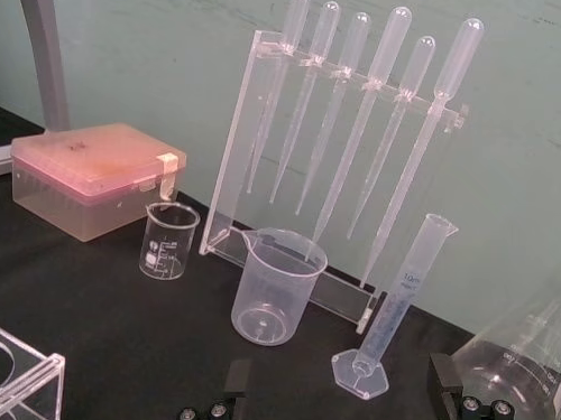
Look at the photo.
Looking at the surface at x=230, y=202 and the surface at x=233, y=43, the one further back is the surface at x=233, y=43.
A straight line from the surface at x=230, y=202 to the surface at x=450, y=16 would be 0.384 m long.
The photo places the surface at x=502, y=119 at a depth of 0.554 m.
The surface at x=526, y=218 is more remote from the camera than the surface at x=450, y=68 by 0.288 m.
Measured from the camera, the surface at x=417, y=271 is 0.258 m away.
The surface at x=450, y=16 has a depth from the camera of 0.542 m.
